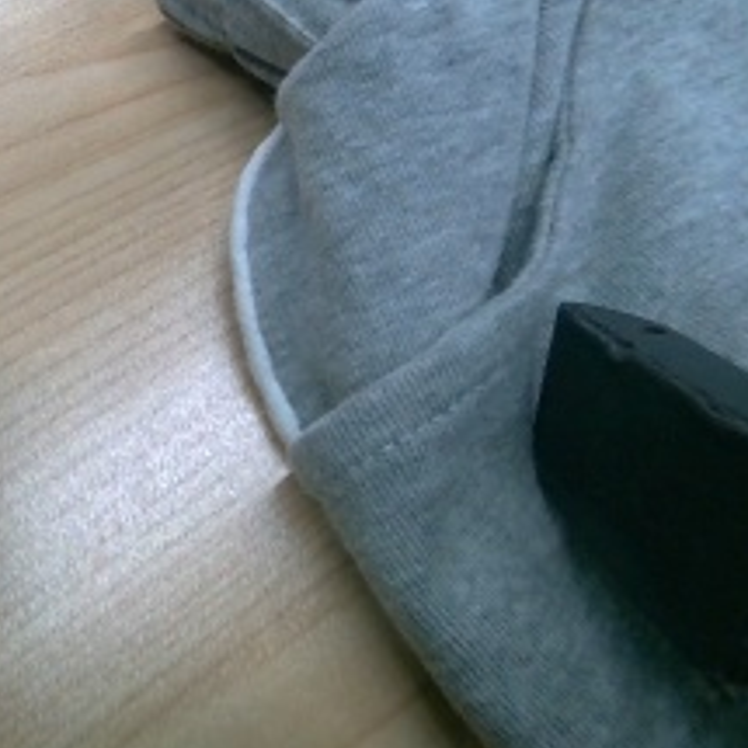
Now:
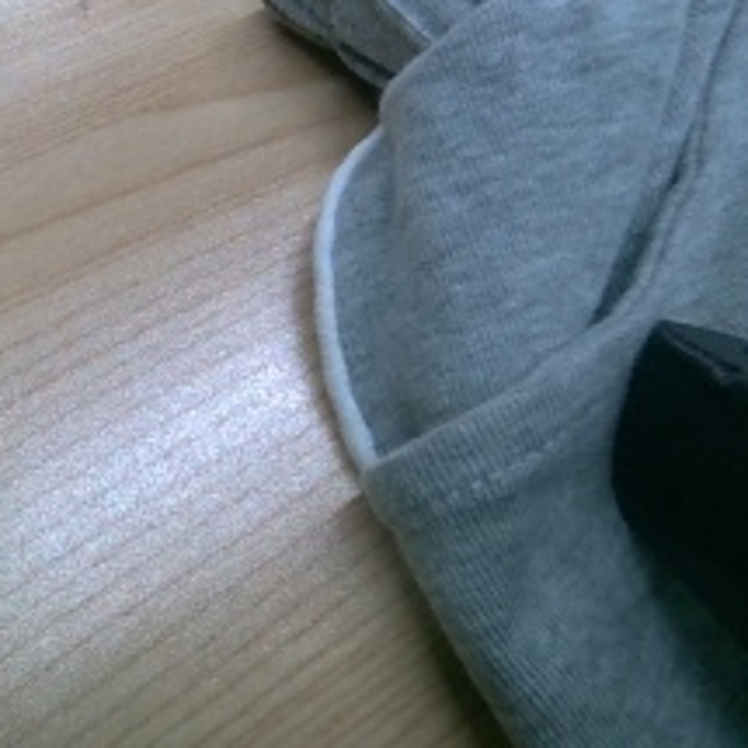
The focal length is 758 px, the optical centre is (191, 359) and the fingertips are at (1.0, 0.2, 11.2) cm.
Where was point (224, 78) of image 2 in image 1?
[102, 42]
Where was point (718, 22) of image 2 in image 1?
[569, 11]
